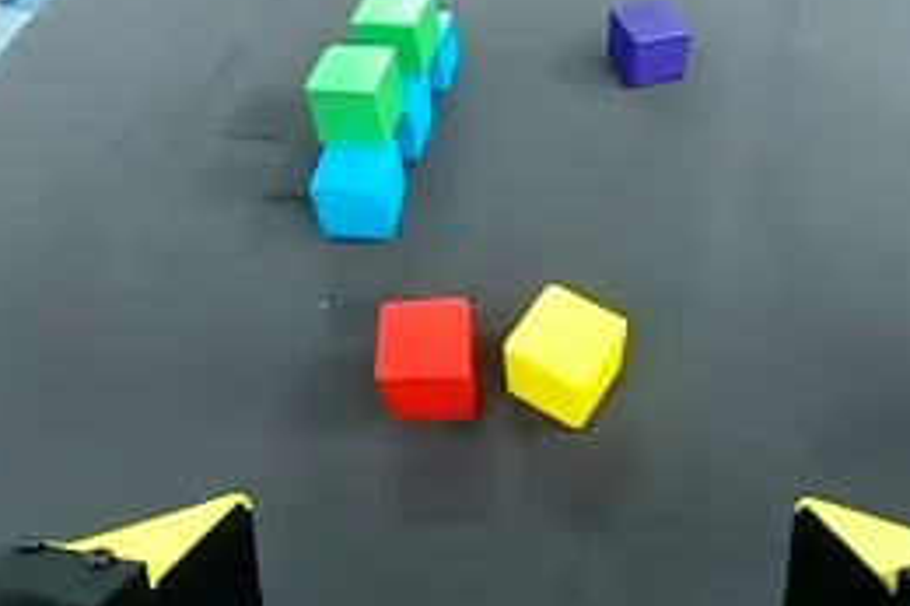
Question: If the arm was aimed at the green cube @ (358, 75) but stopped at the yellow cube @ (561, 355), on which side of its target did it miss, left or right?
Answer: right

Question: If every pixel's x is replaced by image width minus x, does the blue cube @ (358, 190) then sit to the right or left of the purple cube @ (645, 29)?
Answer: right

Question: Say the purple cube @ (645, 29) is blown leftward. Does it drift toward the middle or the edge of the image?
Answer: the middle

